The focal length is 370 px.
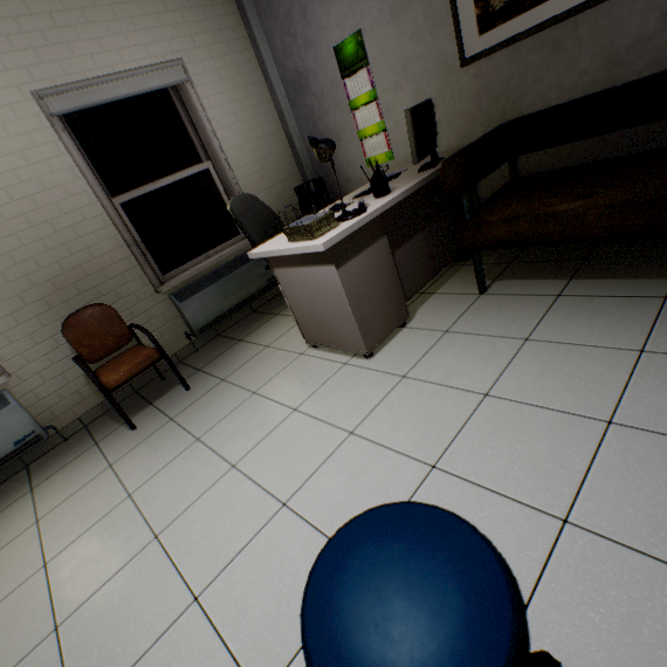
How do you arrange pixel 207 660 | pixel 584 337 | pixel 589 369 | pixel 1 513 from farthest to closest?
pixel 1 513, pixel 584 337, pixel 589 369, pixel 207 660

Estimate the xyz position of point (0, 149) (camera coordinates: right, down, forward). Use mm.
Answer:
(-2496, -1373, 2769)

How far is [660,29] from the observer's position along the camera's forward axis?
7.22ft

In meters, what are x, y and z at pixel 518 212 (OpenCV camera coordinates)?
(1.11, -0.72, 2.32)

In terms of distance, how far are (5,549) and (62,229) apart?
2368mm

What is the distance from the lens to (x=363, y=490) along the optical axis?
1635 mm

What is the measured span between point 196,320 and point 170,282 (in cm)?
43

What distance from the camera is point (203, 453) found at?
2290mm

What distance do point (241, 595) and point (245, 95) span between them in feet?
14.6

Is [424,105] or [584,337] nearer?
[584,337]

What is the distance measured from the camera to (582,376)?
1779mm

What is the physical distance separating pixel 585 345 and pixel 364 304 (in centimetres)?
121

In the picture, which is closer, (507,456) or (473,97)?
(507,456)

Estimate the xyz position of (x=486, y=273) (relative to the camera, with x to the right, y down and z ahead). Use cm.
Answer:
(121, -47, 305)

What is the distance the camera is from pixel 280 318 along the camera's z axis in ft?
12.5

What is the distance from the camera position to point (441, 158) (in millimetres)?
2940

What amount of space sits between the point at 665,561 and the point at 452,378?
1122 mm

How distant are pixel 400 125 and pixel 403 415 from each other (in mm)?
2744

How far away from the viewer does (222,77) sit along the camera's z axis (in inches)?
153

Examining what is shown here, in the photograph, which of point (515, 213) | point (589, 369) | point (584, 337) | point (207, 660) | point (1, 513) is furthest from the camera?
point (1, 513)

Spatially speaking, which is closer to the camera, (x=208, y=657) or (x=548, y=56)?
(x=208, y=657)

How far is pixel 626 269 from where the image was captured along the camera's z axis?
240 cm

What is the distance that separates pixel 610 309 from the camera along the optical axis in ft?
6.98
